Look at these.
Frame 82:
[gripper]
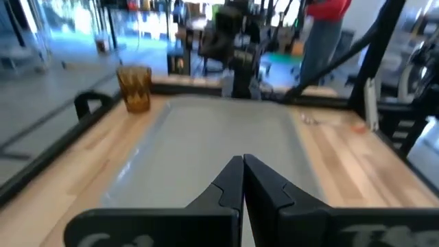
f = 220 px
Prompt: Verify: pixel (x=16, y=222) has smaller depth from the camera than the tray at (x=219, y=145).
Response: yes

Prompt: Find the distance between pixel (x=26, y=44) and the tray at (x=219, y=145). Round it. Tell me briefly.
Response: It's about 4.7 meters.

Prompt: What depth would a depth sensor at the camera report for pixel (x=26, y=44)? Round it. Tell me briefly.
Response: It's roughly 3.6 meters from the lens.

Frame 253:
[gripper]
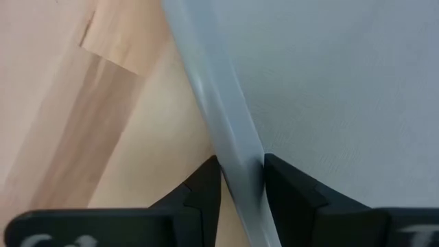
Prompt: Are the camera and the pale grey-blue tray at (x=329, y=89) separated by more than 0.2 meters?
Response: no

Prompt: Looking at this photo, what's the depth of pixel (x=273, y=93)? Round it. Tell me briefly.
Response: Somewhere near 0.1 meters.

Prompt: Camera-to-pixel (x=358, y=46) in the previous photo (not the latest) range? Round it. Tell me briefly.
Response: 0.6 meters or so.

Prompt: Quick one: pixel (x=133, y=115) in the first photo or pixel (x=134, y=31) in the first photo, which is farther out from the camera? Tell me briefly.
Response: Pixel (x=134, y=31) in the first photo is deeper.

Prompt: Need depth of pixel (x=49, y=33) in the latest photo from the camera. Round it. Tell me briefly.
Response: Around 0.1 meters.

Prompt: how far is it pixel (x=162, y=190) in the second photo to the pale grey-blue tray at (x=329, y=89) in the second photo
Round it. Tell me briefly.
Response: Close to 0.1 meters.

